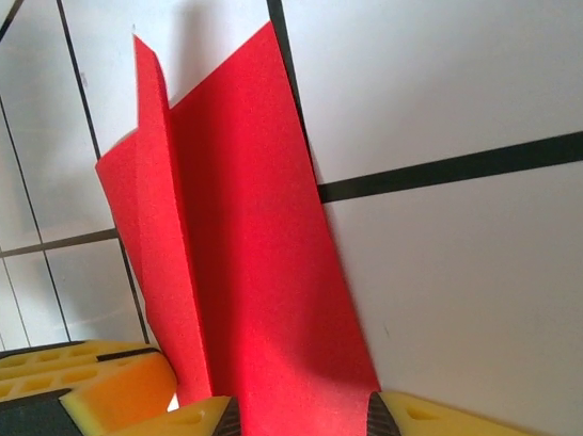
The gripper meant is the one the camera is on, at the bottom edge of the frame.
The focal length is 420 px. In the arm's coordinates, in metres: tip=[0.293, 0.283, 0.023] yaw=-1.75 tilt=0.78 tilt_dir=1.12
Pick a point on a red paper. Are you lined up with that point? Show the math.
Red paper: pixel (285, 343)
Going straight down, the gripper lands at: (333, 396)
Error right in the image ≈ -0.015 m
Error up in the image ≈ 0.009 m
Image right, in the arm's axes = (cos(yaw), sin(yaw)) = (cos(-1.75), sin(-1.75)) = (-0.178, -0.984)
Image up, in the arm's axes = (-sin(yaw), cos(yaw)) = (0.984, -0.178)
Move = error right × image right + error up × image up = -0.015 × (-0.178, -0.984) + 0.009 × (0.984, -0.178) = (0.012, 0.013) m
Goal = tip + move = (0.293, 0.283) + (0.012, 0.013) = (0.305, 0.296) m
Distance to move = √(0.012² + 0.013²) = 0.018 m
Lined up (within 0.02 m)? 0.018 < 0.02, so yes
